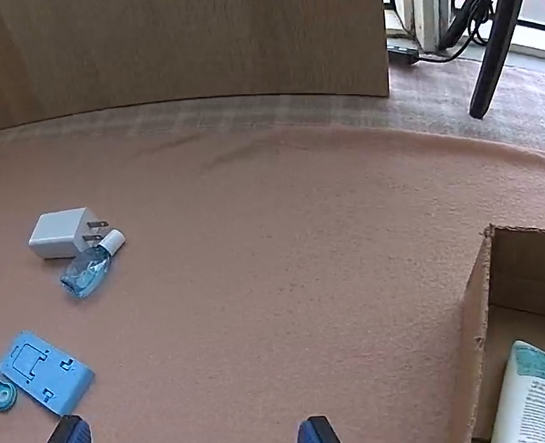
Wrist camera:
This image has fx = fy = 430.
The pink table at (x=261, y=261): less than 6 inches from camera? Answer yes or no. No
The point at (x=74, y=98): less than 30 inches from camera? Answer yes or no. Yes
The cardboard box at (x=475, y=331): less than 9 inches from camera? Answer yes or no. Yes
